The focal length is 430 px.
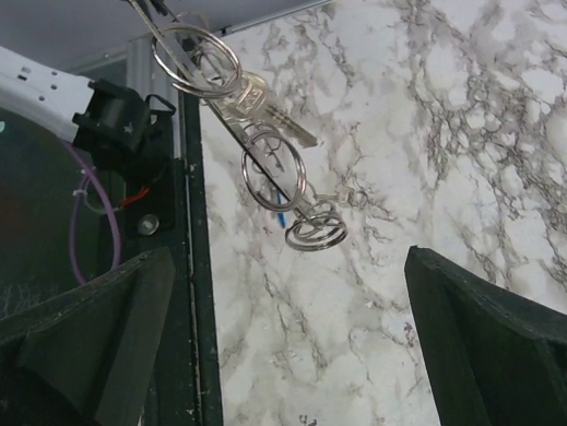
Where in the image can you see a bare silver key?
(294, 130)

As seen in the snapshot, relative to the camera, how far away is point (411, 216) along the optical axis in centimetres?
48.7

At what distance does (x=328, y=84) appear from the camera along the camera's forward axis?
602 millimetres

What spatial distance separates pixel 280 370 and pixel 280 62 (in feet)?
1.44

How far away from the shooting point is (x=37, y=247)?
0.61 meters

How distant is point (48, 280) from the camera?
586mm

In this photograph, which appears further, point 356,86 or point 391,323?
point 356,86

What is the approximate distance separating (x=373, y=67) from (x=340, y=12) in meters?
0.13

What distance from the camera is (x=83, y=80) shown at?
0.49m

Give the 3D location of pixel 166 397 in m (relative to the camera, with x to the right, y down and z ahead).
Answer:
(-0.128, 0.202, 0.479)

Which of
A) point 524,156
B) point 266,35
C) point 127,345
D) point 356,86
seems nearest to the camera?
point 127,345

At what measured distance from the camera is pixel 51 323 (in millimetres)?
86

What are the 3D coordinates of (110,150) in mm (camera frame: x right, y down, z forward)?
(-202, -74, 508)

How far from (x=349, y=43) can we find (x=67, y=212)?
0.48 metres

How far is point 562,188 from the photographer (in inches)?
17.83

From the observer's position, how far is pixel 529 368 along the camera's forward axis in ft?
0.21

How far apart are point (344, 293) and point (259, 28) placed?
45.7cm

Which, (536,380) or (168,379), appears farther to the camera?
(168,379)
